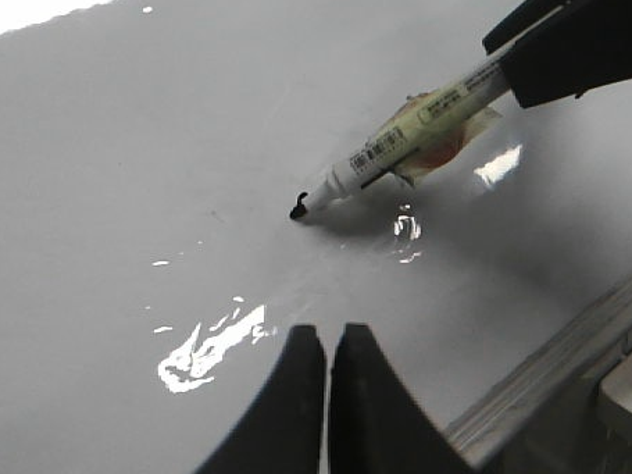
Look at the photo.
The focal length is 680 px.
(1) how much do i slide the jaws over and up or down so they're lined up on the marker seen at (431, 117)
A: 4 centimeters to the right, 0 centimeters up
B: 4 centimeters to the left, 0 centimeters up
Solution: A
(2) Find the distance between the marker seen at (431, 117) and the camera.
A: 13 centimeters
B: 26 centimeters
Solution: B
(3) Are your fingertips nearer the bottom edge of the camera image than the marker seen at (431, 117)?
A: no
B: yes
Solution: B
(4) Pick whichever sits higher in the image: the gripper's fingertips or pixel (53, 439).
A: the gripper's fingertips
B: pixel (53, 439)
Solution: A
